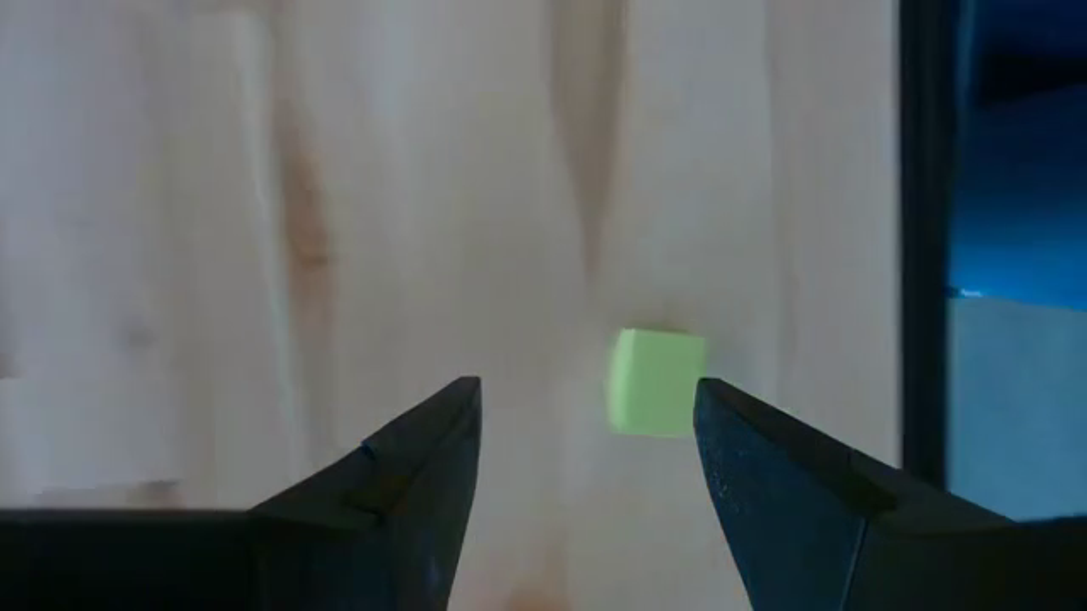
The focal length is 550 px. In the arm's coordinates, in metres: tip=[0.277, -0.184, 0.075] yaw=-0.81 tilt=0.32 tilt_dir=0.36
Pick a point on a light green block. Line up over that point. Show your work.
Light green block: pixel (658, 358)
Where the gripper would land: (545, 349)
Offset right in the picture ≈ 0.039 m
Offset up in the picture ≈ -0.003 m
Picture right, in the arm's axes = (cos(yaw), sin(yaw)) = (cos(-0.81), sin(-0.81)) = (0.689, -0.724)
Picture up, in the arm's axes = (-sin(yaw), cos(yaw)) = (0.724, 0.689)
Move = offset right × picture right + offset up × picture up = 0.039 × (0.689, -0.724) + (-0.003) × (0.724, 0.689) = (0.025, -0.030) m
Goal = tip + move = (0.277, -0.184) + (0.025, -0.030) = (0.302, -0.214) m
Distance to move = √(0.025² + (-0.030)²) = 0.039 m
Lined up before moving (within 0.02 m)? 0.039 ≥ 0.02, so no
